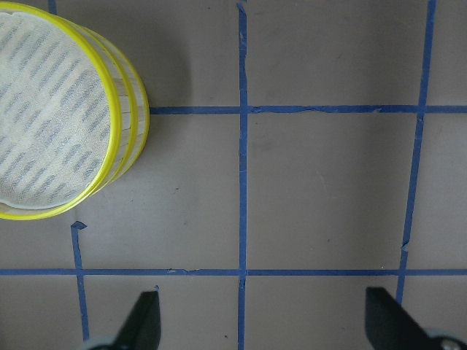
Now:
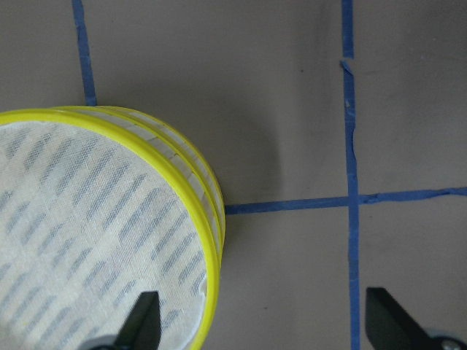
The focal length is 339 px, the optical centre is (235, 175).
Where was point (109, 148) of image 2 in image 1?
[55, 39]
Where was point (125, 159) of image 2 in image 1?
[66, 47]
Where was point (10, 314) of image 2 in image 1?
out of view
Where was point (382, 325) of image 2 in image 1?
on the gripper
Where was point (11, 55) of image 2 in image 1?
out of view
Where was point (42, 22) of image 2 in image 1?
out of view
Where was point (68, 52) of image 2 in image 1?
out of view
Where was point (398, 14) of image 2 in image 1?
out of view
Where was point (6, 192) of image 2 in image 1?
out of view
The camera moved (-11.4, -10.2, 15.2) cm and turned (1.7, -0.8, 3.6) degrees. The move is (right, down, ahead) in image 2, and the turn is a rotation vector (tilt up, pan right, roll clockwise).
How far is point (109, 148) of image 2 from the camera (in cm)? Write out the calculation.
In image 1: (55, 39)
Lens distortion: small
Without the rotation = (55, 39) rotated by (-1.7, 0.8, -3.6) degrees = (55, 63)
Disparity in y = 63 - 148 = -85 px
Pixels from centre = 63 - 175 = -112 px
Depth = (focal length * move down - pixels from centre * move ahead) / disparity = (339 * (-10.2) - (-112) * 15.2) / (-85) = (-3457.8 - (-1702.4)) / (-85) = -1755.4 / (-85) = 20.7 cm
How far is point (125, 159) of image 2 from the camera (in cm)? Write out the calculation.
In image 1: (66, 47)
Lens distortion: small
Without the rotation = (66, 47) rotated by (-1.7, 0.8, -3.6) degrees = (66, 70)
Disparity in y = 70 - 159 = -89 px
Pixels from centre = 70 - 175 = -105 px
Depth = (focal length * move down - pixels from centre * move ahead) / disparity = (339 * (-10.2) - (-105) * 15.2) / (-89) = (-3457.8 - (-1596)) / (-89) = -1861.8 / (-89) = 20.9 cm
